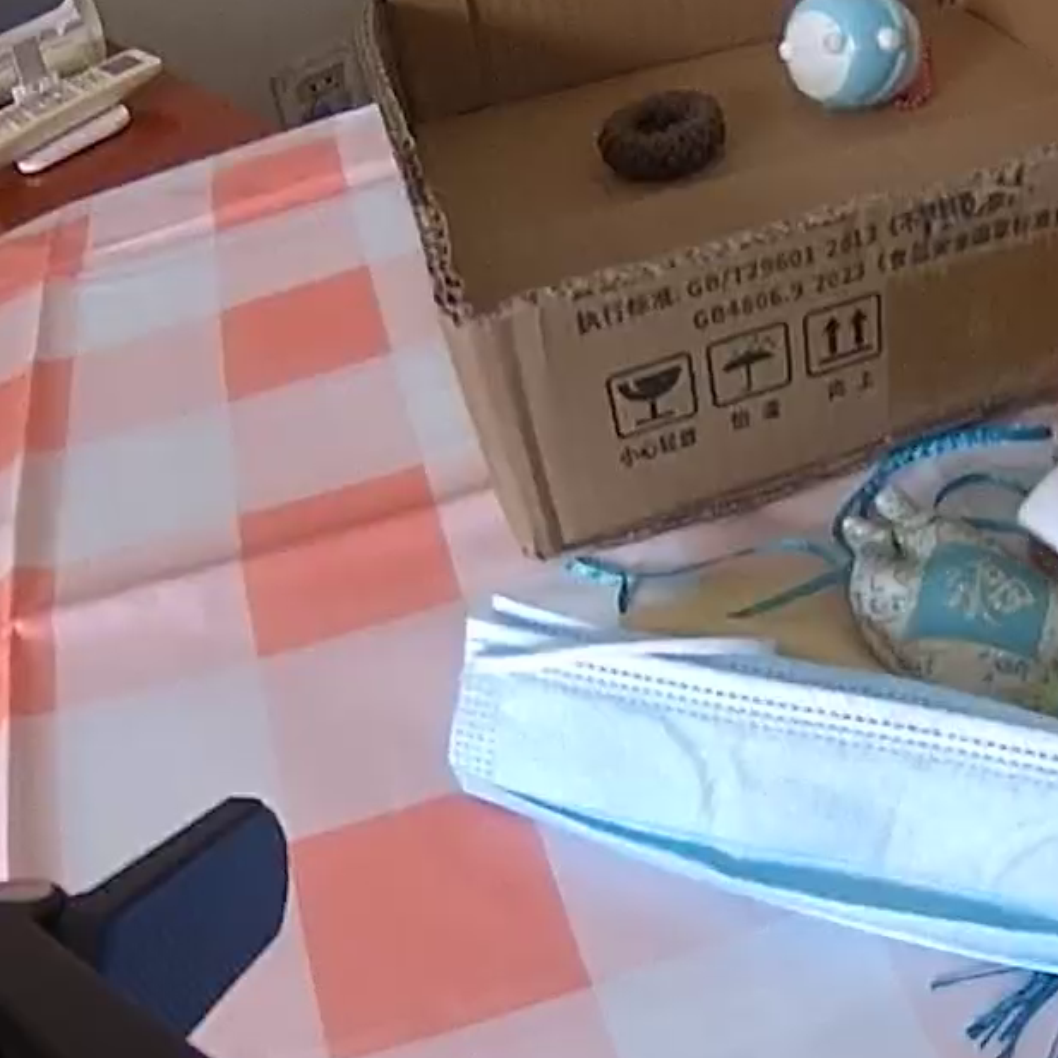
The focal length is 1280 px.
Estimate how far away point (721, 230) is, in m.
0.397
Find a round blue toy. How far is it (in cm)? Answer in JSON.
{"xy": [847, 43], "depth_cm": 42.2}
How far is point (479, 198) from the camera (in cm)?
43.5
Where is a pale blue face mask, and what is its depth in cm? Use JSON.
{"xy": [875, 801], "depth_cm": 23.9}
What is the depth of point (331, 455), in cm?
36.4
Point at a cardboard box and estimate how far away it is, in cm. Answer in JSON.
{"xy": [856, 283], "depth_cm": 29.6}
